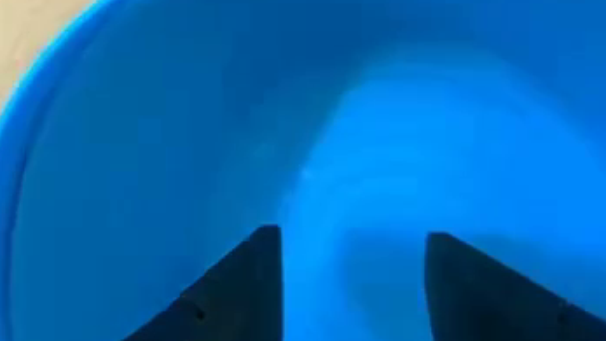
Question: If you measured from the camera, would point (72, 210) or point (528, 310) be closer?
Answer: Should be point (528, 310).

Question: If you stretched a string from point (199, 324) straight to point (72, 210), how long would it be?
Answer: Best guess: 55 mm.

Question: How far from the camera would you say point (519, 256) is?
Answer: Estimated at 125 mm.

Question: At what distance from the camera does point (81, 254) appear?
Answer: I'd say 113 mm.

